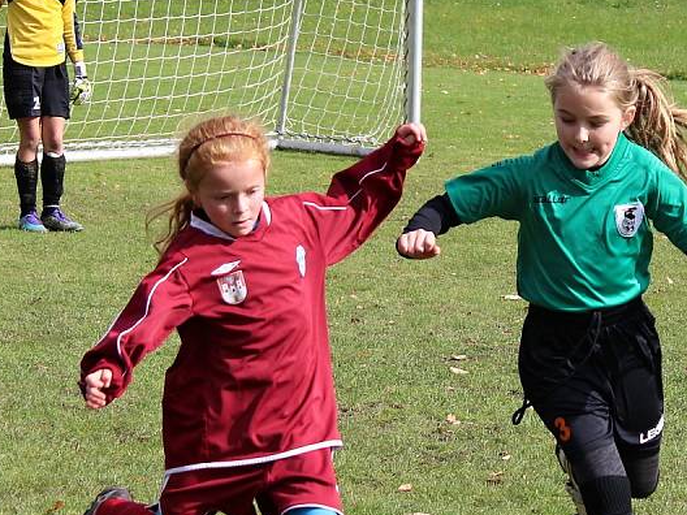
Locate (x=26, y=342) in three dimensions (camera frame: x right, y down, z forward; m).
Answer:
(-1.60, 0.43, 15.46)

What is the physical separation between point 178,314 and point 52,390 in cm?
625

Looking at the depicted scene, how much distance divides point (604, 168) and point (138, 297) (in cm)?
185

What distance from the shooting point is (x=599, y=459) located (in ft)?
28.4

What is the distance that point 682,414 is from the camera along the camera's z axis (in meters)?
13.7

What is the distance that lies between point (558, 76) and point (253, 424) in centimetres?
160

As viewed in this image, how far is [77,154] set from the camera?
28447 millimetres

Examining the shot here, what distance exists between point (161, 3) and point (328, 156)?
10265 millimetres

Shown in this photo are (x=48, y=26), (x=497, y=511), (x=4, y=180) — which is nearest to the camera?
(x=497, y=511)

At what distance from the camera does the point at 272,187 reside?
2548 cm

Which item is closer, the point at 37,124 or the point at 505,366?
the point at 505,366

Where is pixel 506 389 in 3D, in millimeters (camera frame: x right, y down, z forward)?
(768, 621, 14362)

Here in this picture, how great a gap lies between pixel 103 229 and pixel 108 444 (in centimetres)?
969

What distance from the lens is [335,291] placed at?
1855 centimetres

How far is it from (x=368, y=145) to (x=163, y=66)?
371 inches

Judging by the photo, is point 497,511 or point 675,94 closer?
point 497,511

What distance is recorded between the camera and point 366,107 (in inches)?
1442

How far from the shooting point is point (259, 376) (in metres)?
7.80

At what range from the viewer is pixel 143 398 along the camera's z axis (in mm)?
13842

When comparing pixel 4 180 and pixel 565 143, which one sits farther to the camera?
pixel 4 180

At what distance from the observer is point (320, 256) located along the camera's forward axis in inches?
329

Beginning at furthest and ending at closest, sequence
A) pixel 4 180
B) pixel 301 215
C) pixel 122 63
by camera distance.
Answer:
pixel 122 63
pixel 4 180
pixel 301 215

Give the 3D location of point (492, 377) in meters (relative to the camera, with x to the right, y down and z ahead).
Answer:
(0.72, 0.58, 14.75)
